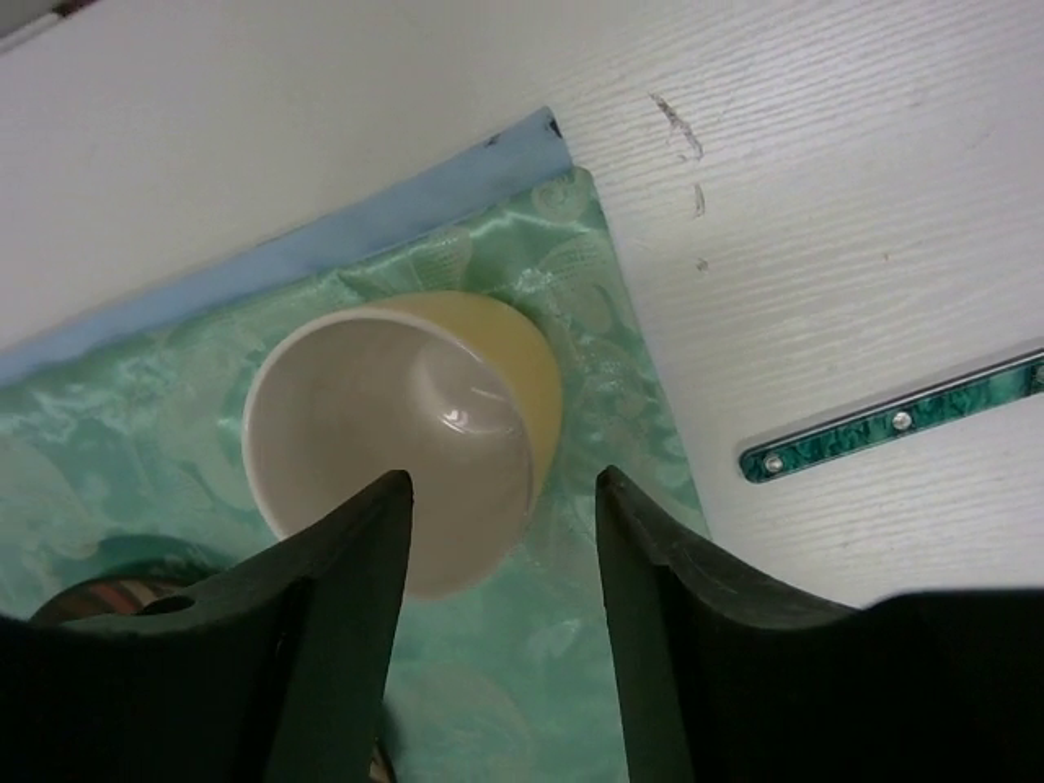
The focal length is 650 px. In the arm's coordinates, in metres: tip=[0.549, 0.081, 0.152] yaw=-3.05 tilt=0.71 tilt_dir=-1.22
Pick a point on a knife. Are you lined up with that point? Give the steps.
Knife: at (889, 431)
Going straight down, the gripper lands at: (538, 435)
Offset right in the image: about 0.117 m
Offset up in the image: about -0.012 m
Image right, in the arm's axes = (cos(yaw), sin(yaw)) = (cos(-3.05), sin(-3.05)) = (-0.996, -0.091)
Image up, in the arm's axes = (-sin(yaw), cos(yaw)) = (0.091, -0.996)
Move = offset right * image right + offset up * image up = 0.117 * (-0.996, -0.091) + (-0.012) * (0.091, -0.996) = (-0.118, 0.001) m
New position = tip + move = (0.549, 0.081) + (-0.118, 0.001) = (0.431, 0.082) m
Distance to move = sqrt((-0.118)^2 + 0.001^2) = 0.118 m
Lined up (within 0.02 m)? 0.118 >= 0.02, so no
